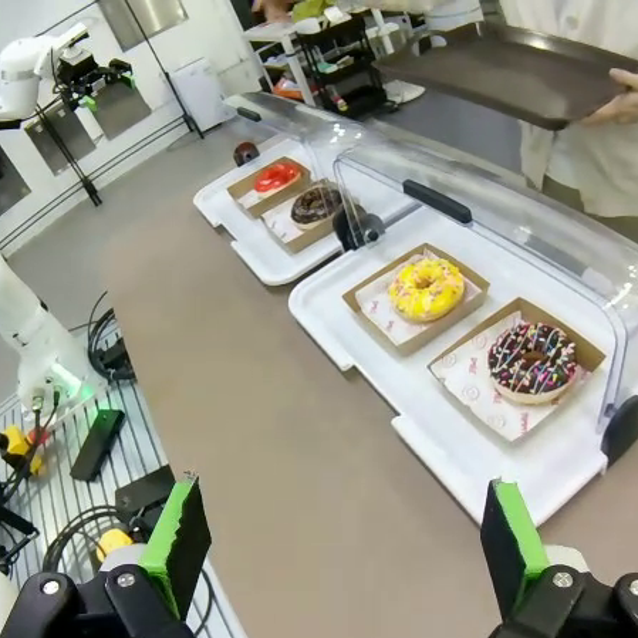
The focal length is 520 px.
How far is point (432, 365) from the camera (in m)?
0.545
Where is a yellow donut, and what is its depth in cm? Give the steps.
Pixel: (428, 287)
Endpoints: (393, 305), (461, 276)
Size in pixels = sqrt((461 - 393)^2 + (305 - 276)^2) = 74 px
Physical size: about 9.1 cm
Depth = focal length * physical size / size in pixels = 520 * 9.1 / 74 = 63.9 cm
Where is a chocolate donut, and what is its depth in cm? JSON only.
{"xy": [533, 363], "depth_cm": 48.9}
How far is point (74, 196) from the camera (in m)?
3.837
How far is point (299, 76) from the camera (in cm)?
279.3
